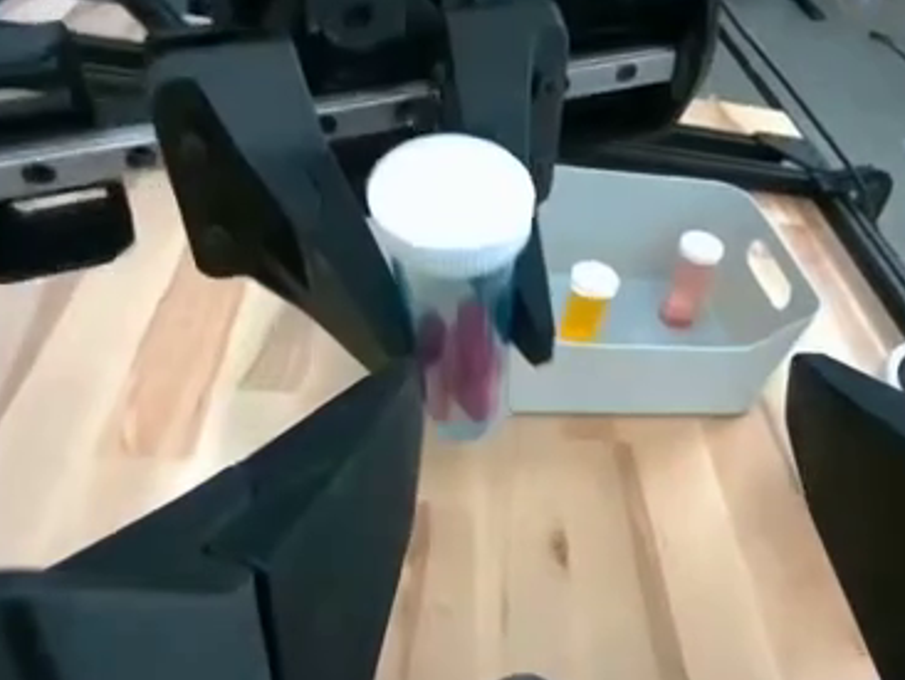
Input: Would a 1 cm slot accommodate the white cap at [448, 191] widthwise?
Output: No.
Input: What is the distance between the camera and the white cap at [448, 191]?
Output: About 12.4 cm.
